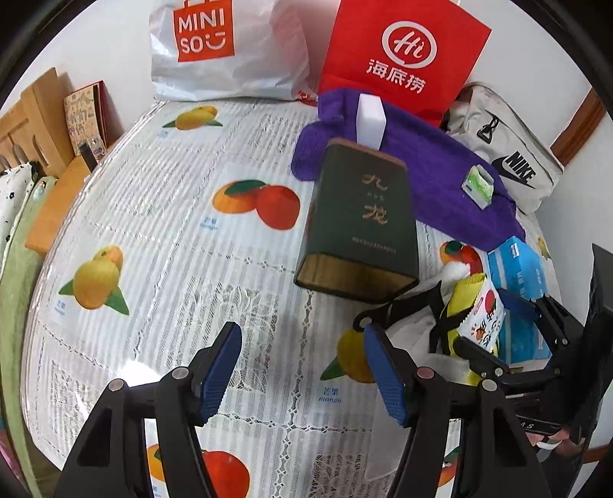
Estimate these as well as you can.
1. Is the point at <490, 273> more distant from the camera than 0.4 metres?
No
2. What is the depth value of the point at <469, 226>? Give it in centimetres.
It's roughly 23 centimetres from the lens.
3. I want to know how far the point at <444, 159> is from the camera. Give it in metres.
Close to 0.32 metres.
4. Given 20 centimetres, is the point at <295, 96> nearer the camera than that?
No
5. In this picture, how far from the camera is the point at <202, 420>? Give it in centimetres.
Roughly 6 centimetres from the viewpoint.
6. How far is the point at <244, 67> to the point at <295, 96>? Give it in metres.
My estimate is 0.11 metres.
